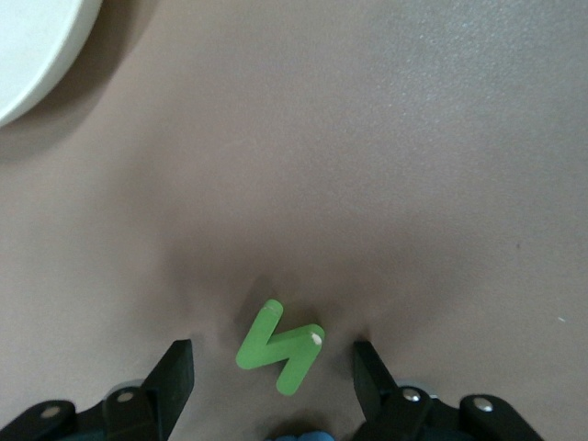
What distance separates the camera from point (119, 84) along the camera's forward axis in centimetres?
15.5

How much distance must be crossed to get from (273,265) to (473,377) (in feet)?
0.30

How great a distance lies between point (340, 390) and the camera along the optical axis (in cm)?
15.3

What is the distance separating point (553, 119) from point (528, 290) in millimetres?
61

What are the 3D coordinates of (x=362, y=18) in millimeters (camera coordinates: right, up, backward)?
(24, 74, -129)

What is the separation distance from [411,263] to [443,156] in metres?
0.04

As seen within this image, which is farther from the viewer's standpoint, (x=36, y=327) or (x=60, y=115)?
(x=36, y=327)

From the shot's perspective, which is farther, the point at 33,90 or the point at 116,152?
the point at 116,152

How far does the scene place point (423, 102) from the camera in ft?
0.42

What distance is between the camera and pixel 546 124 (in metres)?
0.12

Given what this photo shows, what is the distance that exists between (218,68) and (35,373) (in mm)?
191

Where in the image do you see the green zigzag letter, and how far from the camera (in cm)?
[277, 345], 14.7 cm

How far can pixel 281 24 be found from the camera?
0.14m

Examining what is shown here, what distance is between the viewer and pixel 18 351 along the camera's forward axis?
194 mm

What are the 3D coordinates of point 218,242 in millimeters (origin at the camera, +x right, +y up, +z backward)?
(-34, -9, -156)

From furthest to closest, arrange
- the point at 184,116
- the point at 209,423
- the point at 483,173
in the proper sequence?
1. the point at 209,423
2. the point at 184,116
3. the point at 483,173

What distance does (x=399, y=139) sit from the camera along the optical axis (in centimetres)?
13.2

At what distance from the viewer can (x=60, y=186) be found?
17.1 centimetres
